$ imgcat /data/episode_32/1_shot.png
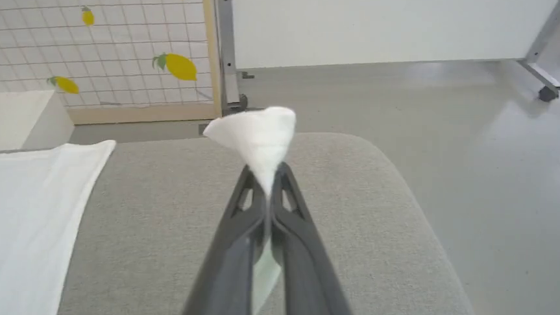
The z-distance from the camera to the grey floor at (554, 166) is 96.3 centimeters.
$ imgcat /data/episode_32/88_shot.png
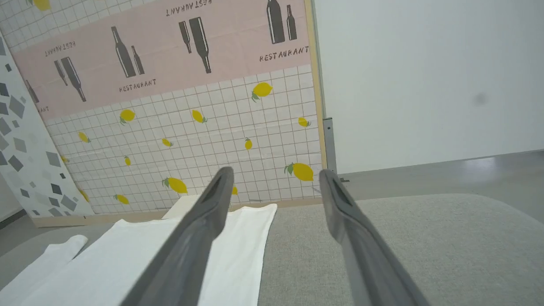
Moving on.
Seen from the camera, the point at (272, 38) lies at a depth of 75.0 centimeters.
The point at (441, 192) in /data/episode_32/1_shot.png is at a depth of 89.0 centimeters.
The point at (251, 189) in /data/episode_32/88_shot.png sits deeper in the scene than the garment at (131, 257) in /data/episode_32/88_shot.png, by 61.7 centimeters.
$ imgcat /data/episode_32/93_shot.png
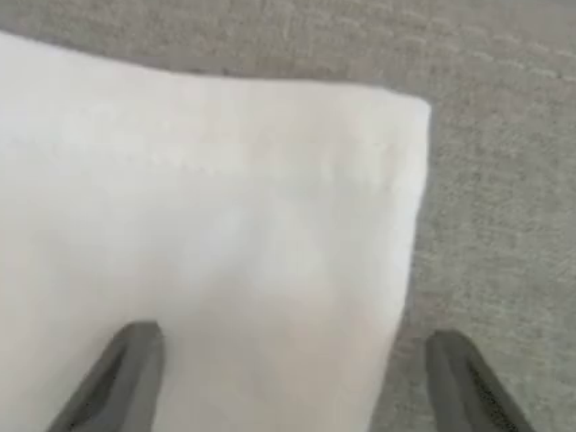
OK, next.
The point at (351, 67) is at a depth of 12.1 centimeters.
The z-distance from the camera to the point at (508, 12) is 12.7 centimeters.
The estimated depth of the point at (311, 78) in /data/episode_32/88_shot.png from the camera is 77.9 centimeters.
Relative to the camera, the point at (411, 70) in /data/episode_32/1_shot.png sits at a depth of 126.4 centimeters.
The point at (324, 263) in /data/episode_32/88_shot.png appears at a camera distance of 28.7 centimeters.
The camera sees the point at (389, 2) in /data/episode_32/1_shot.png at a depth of 101.4 centimeters.
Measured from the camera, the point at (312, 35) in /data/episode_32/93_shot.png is 12.1 centimeters away.
